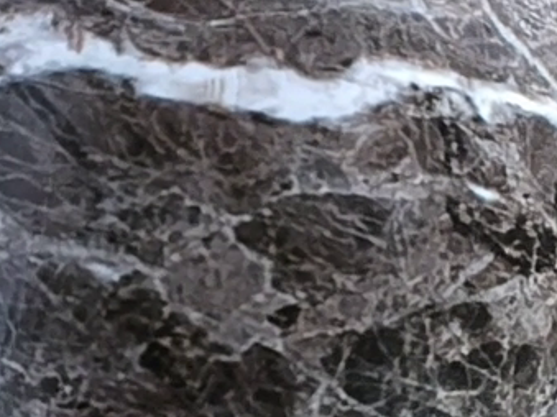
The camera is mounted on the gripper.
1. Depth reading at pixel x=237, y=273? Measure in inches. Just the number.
3.3
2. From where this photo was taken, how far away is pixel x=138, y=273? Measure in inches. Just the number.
3.2
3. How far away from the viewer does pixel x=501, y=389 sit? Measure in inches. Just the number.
3.7
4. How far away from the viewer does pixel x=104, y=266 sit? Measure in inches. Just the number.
3.2
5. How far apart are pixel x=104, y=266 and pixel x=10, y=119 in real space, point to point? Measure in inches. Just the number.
1.1
